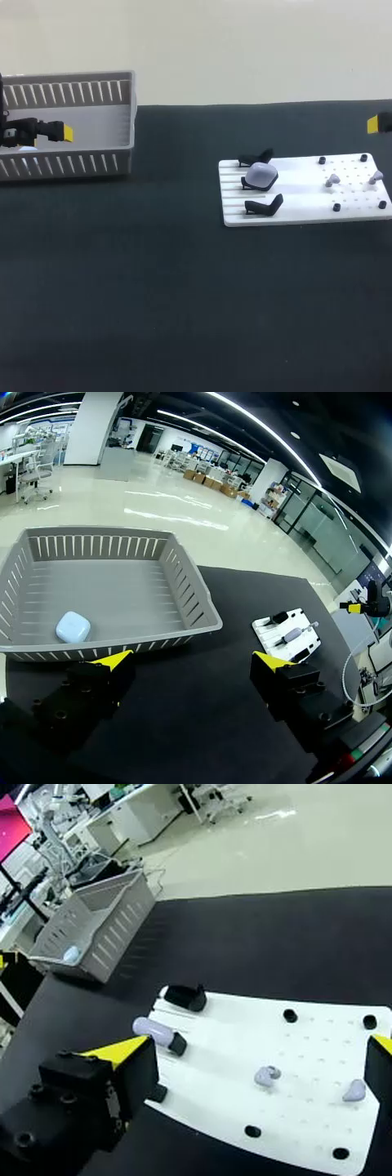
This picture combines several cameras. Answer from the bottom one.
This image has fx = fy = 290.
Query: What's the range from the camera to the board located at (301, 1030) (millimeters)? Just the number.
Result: 270
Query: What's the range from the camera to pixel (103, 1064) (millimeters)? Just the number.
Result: 88
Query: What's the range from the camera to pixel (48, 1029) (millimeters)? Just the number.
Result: 566
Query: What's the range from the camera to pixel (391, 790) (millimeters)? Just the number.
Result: 1654
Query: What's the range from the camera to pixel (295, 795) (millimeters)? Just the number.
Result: 2417
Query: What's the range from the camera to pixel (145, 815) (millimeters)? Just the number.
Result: 3612
